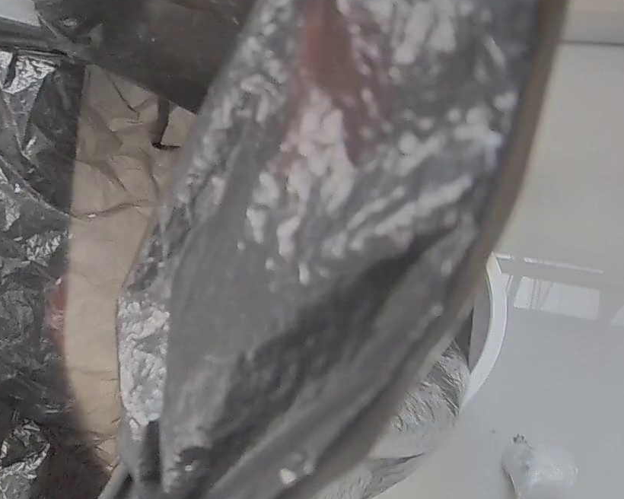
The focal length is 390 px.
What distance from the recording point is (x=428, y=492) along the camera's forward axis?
470mm

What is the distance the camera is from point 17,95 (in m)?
0.090

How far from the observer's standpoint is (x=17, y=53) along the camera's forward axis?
0.087m

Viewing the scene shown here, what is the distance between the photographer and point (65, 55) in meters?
0.095

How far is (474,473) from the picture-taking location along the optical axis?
466 mm

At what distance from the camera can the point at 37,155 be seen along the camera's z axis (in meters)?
0.097

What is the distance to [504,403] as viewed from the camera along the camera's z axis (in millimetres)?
493

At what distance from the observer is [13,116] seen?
9.0 cm

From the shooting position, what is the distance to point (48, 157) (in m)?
0.100
